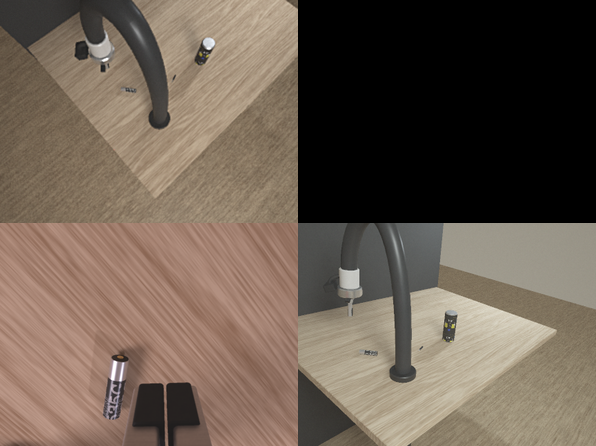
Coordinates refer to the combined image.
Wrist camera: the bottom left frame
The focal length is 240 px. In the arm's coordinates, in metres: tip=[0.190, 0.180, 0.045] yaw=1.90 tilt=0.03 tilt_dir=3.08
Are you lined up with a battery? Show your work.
Battery: pixel (115, 386)
Going straight down, the gripper lands at: (161, 323)
Offset right in the picture ~ -0.046 m
Offset up in the picture ~ -0.058 m
Picture right, in the arm's axes = (cos(yaw), sin(yaw)) = (cos(1.90), sin(1.90)) = (-0.323, 0.946)
Picture up, in the arm's axes = (-sin(yaw), cos(yaw)) = (-0.946, -0.323)
Move = offset right * picture right + offset up * picture up = -0.046 * (-0.323, 0.946) + (-0.058) * (-0.946, -0.323) = (0.070, -0.025) m
Target = tip + move = (0.190, 0.180) + (0.070, -0.025) = (0.260, 0.155) m
Distance to move = sqrt(0.070**2 + (-0.025)**2) = 0.074 m
Lined up (within 0.02 m)? 0.074 >= 0.02, so no
